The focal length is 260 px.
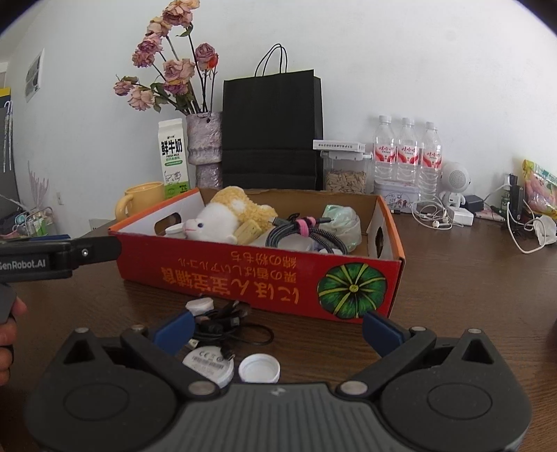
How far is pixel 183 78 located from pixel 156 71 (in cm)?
36.0

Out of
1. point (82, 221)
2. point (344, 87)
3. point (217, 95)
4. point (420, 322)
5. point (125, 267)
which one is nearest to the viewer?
point (420, 322)

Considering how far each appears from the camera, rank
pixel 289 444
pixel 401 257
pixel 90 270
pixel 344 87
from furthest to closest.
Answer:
pixel 344 87 > pixel 90 270 > pixel 401 257 > pixel 289 444

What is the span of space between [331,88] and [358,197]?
1.322ft

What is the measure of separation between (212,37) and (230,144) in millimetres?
414

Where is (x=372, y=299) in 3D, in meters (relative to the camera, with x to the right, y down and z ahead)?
(0.080, 0.042, 0.210)

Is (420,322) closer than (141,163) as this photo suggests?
Yes

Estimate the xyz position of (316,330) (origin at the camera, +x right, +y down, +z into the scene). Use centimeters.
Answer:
(3.3, 7.1, 22.3)

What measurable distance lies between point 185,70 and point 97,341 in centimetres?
66.2

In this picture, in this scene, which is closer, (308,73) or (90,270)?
(90,270)

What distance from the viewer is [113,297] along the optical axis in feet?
0.880

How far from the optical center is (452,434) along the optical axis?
0.108 ft

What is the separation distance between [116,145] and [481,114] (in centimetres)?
131.9

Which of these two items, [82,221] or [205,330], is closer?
[205,330]

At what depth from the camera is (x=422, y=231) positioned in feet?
1.440

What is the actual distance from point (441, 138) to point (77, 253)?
761 millimetres

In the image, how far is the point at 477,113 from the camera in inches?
18.55

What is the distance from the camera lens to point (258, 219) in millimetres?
333

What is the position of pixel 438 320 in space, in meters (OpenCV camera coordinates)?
(0.163, 0.071, 0.221)

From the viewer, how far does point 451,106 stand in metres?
0.496

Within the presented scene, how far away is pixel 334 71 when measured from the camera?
0.562 m

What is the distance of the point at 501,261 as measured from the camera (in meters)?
0.323

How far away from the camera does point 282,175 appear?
62.1 cm
